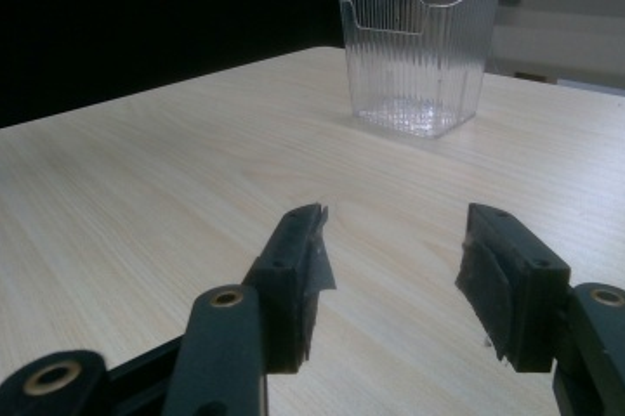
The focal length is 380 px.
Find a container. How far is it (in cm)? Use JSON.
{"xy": [419, 40], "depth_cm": 28.9}
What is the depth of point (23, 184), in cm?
28.7
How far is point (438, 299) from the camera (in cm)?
18.6
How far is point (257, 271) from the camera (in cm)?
7.2
